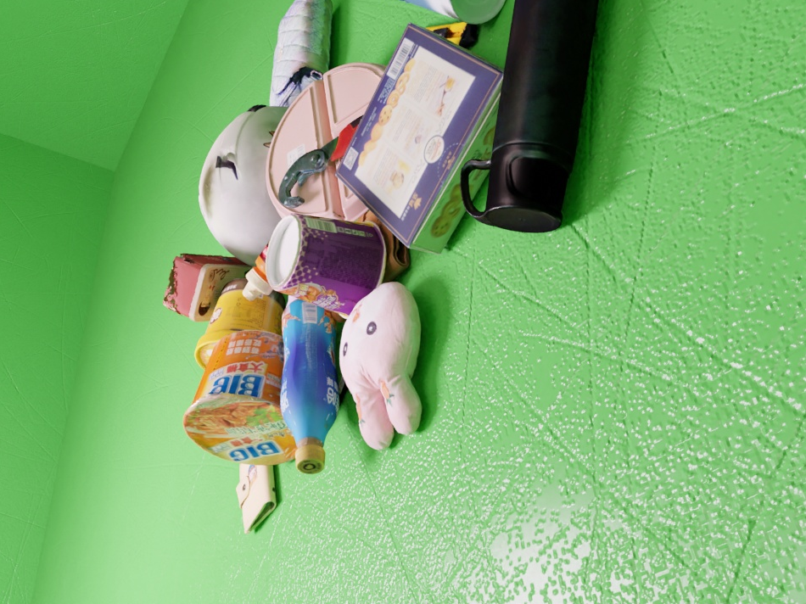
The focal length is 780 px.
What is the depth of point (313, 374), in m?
0.83
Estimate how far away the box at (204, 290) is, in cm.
116.0
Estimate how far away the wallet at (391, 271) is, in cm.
88.3
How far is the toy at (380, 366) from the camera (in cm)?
76.4
